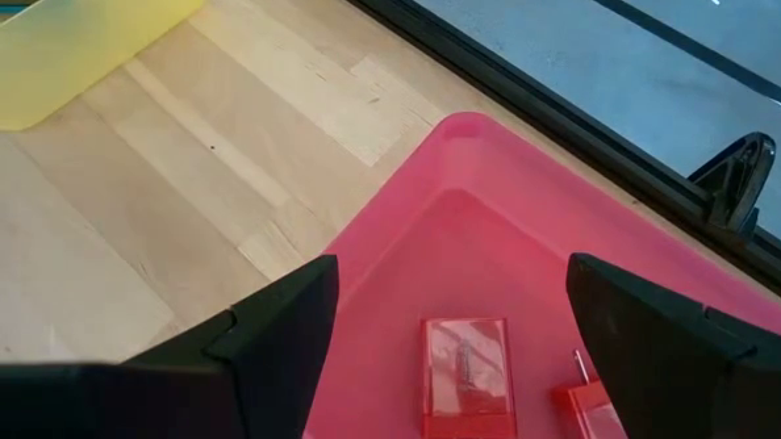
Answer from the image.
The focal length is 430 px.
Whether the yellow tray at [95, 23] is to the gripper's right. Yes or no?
No
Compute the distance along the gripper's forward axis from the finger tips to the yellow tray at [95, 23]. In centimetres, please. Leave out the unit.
19.9
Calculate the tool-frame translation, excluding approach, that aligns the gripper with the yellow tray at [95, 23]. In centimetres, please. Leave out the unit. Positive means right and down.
[-21.9, -6.8]
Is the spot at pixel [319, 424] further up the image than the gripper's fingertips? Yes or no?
No
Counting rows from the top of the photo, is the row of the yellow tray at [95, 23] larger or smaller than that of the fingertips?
Smaller
